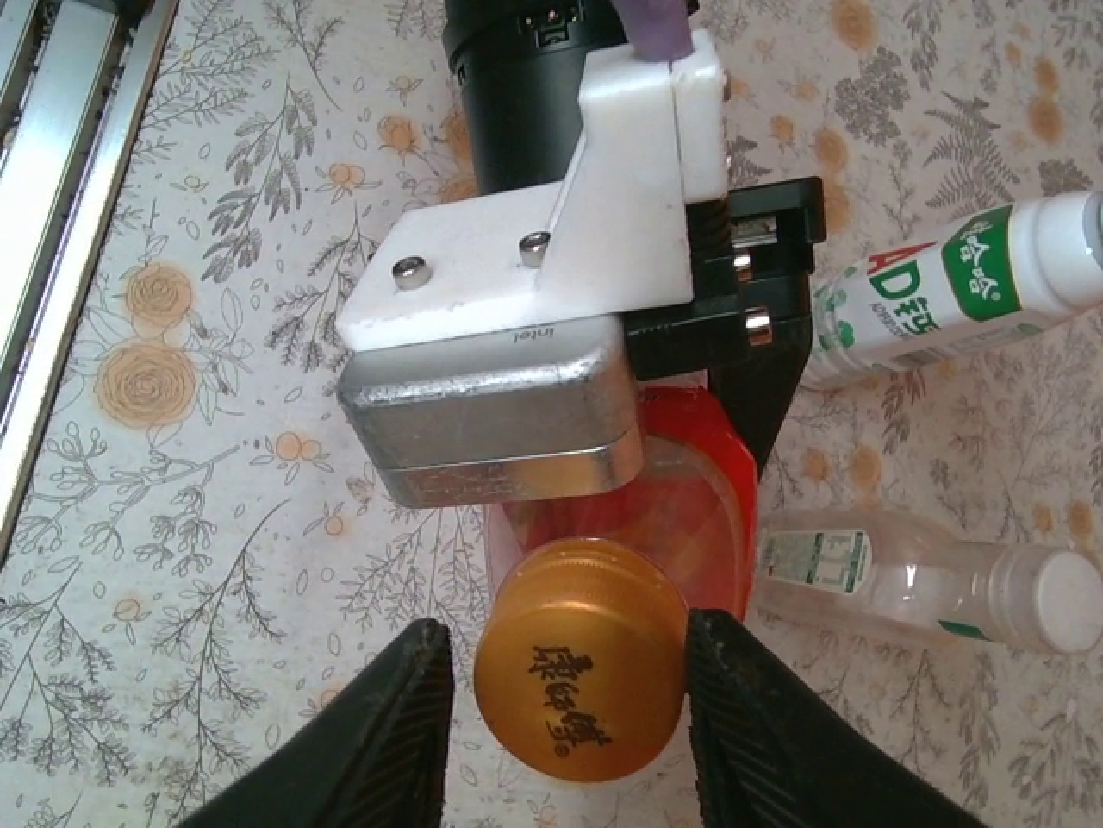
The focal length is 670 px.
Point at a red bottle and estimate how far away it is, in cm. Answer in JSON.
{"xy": [688, 501], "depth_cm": 12.8}
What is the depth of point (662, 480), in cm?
12.9
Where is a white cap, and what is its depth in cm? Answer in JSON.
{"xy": [1055, 599], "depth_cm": 24.3}
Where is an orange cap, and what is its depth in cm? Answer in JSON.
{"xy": [578, 663], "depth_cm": 9.1}
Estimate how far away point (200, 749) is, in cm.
28.3
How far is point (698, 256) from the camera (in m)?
0.090
